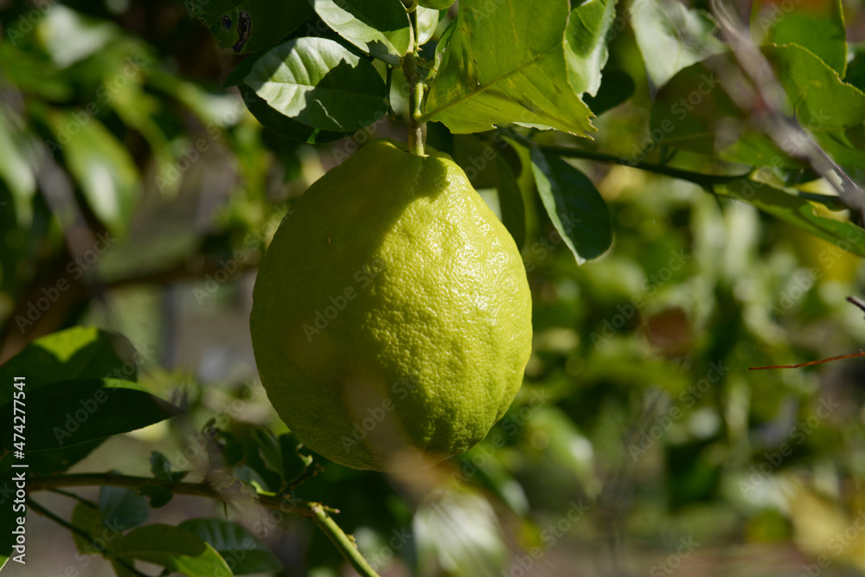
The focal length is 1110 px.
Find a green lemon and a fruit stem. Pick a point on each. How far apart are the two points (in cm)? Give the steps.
Green lemon: pixel (390, 313), depth ≈ 34.2 cm
Fruit stem: pixel (414, 94), depth ≈ 36.0 cm
Difference in the image plane ≈ 7.1 cm
Depth difference = 36.0 − 34.2 = 1.8 cm
Total distance = √(difference in the image plane² + depth difference²) = √(7.1² + 1.8²) = 7.3 cm
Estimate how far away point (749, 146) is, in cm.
42.1
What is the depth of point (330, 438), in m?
0.357
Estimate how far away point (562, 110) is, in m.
0.316
